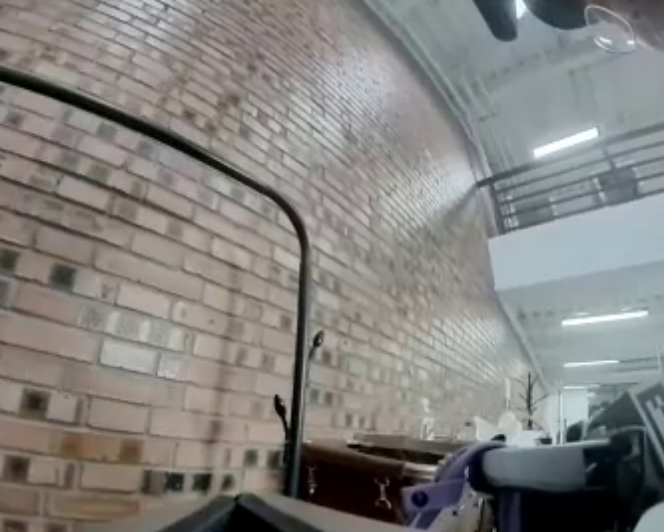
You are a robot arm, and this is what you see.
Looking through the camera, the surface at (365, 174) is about 1.5 m away.
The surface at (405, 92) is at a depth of 2.7 m.
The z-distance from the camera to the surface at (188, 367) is 0.6 m.
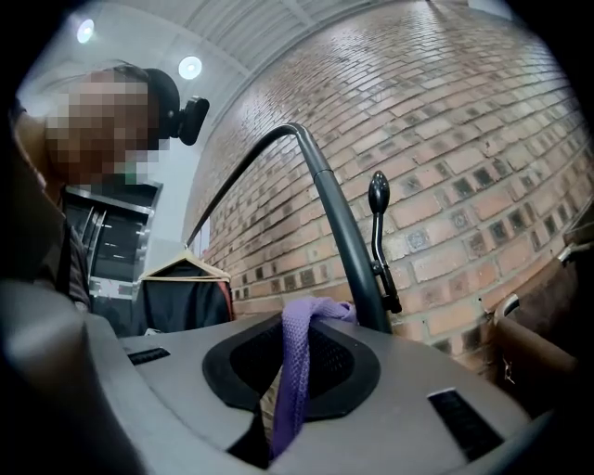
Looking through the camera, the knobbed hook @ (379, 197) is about 0.1 m away.
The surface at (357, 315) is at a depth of 0.1 m.
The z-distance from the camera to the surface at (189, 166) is 2.5 m.
